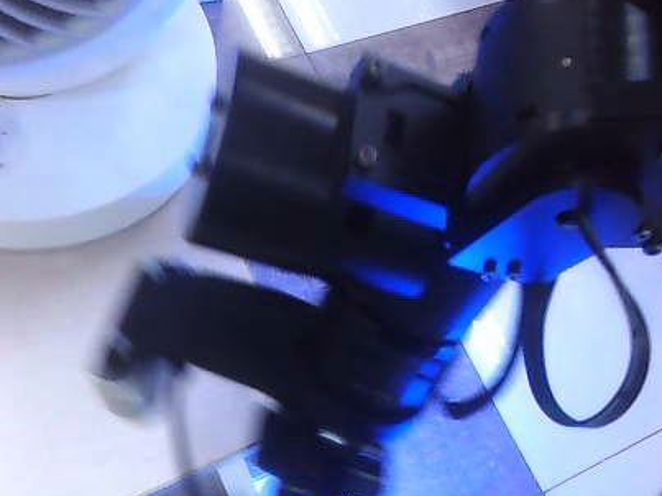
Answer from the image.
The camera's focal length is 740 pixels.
(1) Measure the spot at pixel [86, 349] to the white fan at pixel [30, 76], straight line. Give it in cm. A rough figure will do. Digits only.
Solution: 16
(2) When you look at this picture and think about how far things are from the camera, which would you say is nearer, the spot at pixel [557, 265] or the spot at pixel [86, 349]?
Solution: spot at pixel [557, 265]
(3) Please report the distance between the lens and the spot at pixel [199, 112]. Give it in cm. A rough figure will do. Digits only.
Solution: 42
(4) Distance of the spot at pixel [104, 114] from the lens, in cm? A rough figure will do. Digits only.
Solution: 41
(5) How far off is the spot at pixel [557, 265] from the spot at pixel [199, 112], in cm? A rough figure will do. Digits only.
Solution: 27
